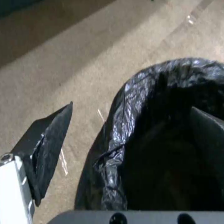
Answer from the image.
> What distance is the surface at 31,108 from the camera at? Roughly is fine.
41 centimetres
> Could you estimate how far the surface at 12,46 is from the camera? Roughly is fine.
48 centimetres
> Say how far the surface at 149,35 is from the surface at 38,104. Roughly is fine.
51 centimetres
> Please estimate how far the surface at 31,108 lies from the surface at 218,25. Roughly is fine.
103 centimetres
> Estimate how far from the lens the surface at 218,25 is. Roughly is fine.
86 centimetres
